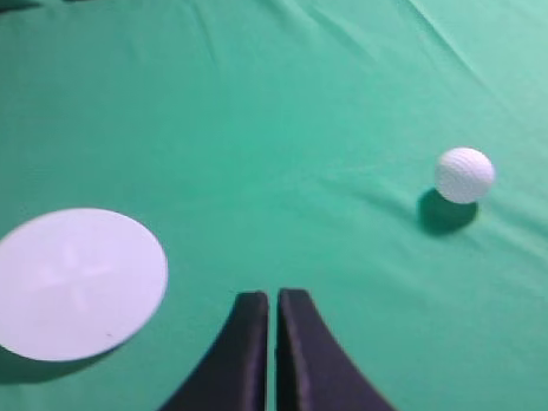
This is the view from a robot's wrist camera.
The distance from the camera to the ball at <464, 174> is 0.396 meters.
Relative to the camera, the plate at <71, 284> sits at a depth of 0.378 meters.
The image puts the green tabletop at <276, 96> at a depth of 0.520 meters.
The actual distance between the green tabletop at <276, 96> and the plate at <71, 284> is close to 0.245 meters.
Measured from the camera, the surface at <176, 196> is 0.439 meters away.
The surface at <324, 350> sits 0.092 meters from the camera.
